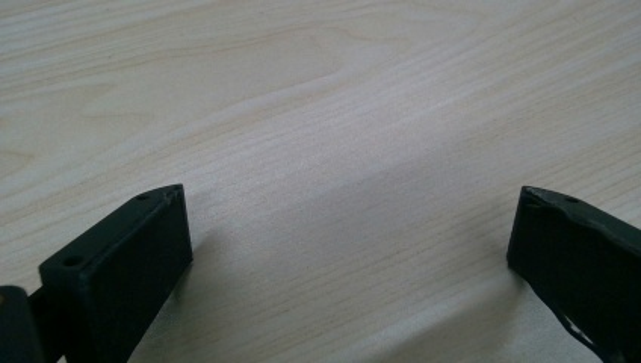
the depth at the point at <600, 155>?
Depth: 11.7 cm.
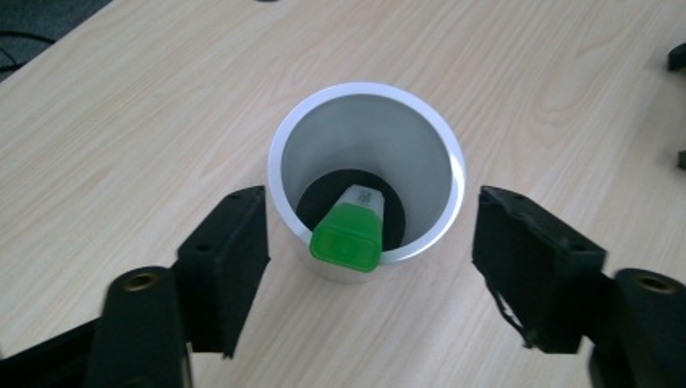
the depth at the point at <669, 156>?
Depth: 27.3 cm.
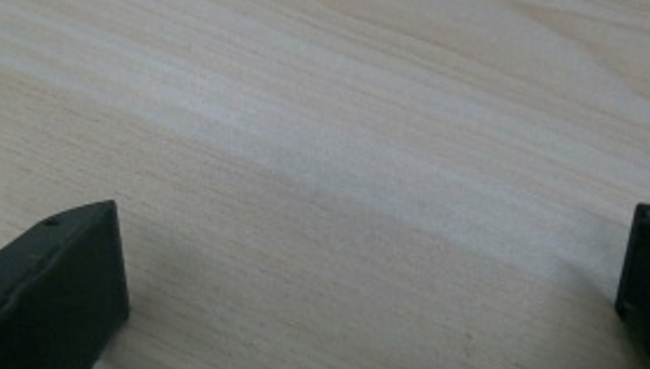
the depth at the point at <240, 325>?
Depth: 9.7 cm.
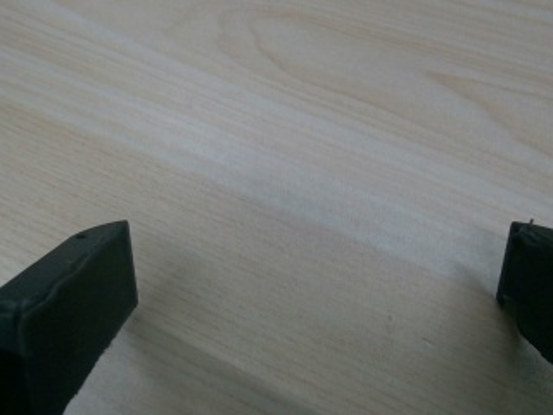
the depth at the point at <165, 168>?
Depth: 12.0 cm.
